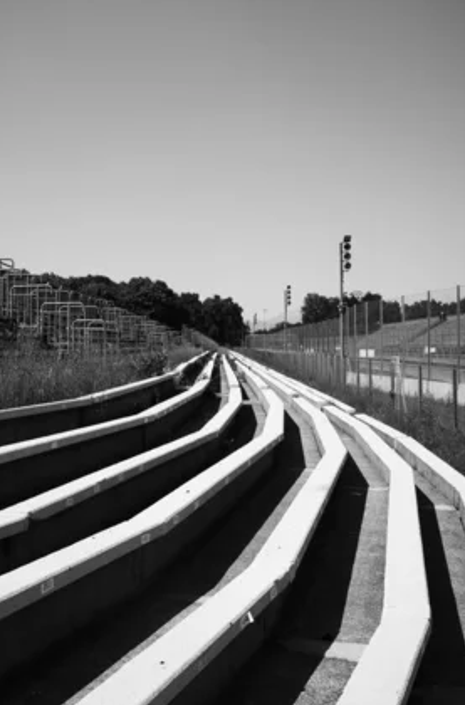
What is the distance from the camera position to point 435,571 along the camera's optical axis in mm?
3939

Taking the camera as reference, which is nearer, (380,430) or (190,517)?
(190,517)

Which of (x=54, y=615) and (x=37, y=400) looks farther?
(x=37, y=400)

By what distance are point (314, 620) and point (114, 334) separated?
634 inches

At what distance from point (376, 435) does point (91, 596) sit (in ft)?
19.2

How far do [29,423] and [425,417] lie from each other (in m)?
6.70

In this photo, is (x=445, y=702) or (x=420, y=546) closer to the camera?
(x=445, y=702)

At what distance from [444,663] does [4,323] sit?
12592 mm

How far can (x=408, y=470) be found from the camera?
5.67 meters

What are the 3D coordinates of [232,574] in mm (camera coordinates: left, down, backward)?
(3, 1163, -3548)

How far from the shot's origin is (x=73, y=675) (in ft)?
7.87

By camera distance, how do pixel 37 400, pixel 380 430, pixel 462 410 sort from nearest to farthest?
pixel 37 400 < pixel 380 430 < pixel 462 410

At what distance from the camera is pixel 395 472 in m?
5.55

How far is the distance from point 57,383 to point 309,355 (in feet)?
68.7

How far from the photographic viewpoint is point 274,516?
4.70 metres

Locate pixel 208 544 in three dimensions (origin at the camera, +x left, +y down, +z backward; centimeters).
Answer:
(14, 115, -403)

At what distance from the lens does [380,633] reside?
2.63 m

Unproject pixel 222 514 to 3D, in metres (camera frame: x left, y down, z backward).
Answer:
(0.07, 1.09, -4.55)

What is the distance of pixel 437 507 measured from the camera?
5233 mm

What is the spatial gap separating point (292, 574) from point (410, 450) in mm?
4172

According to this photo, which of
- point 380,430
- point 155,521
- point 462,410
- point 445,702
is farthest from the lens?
point 462,410

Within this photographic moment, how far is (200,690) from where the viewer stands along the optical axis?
2.28 metres

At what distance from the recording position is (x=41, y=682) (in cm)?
233
